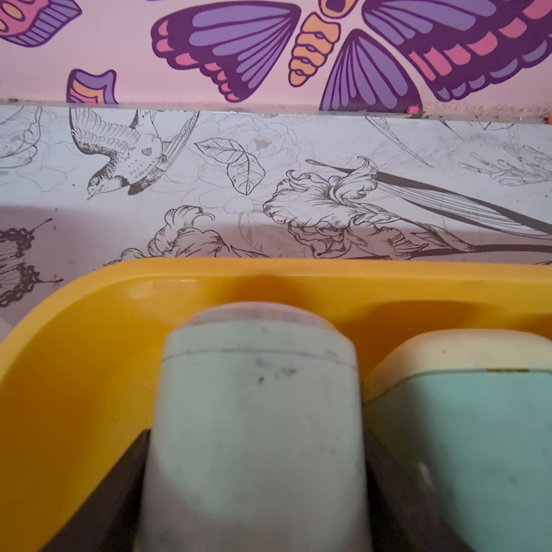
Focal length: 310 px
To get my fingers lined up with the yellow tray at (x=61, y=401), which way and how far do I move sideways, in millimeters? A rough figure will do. left 77 mm
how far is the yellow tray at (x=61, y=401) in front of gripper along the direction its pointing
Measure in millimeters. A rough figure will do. approximately 24 mm
